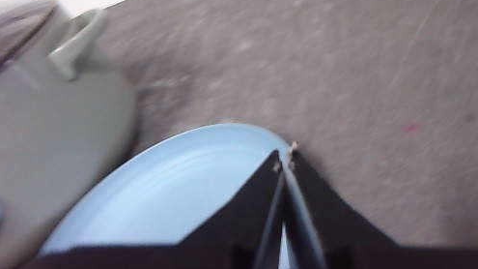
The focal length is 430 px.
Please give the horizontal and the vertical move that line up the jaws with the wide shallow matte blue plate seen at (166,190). 9.0 cm to the left; 12.9 cm down
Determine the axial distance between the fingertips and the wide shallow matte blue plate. 16.5 cm
